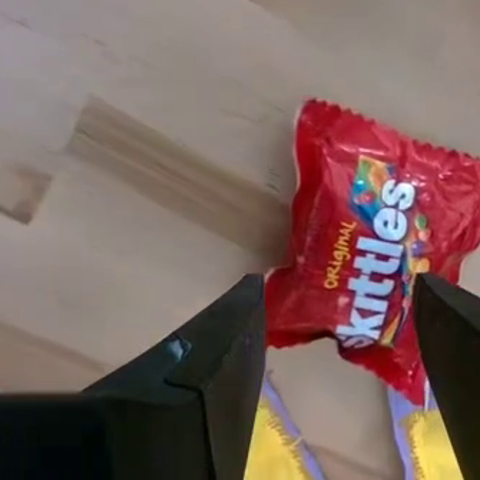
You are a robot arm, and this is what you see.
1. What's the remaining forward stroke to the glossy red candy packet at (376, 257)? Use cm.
2.2 centimeters
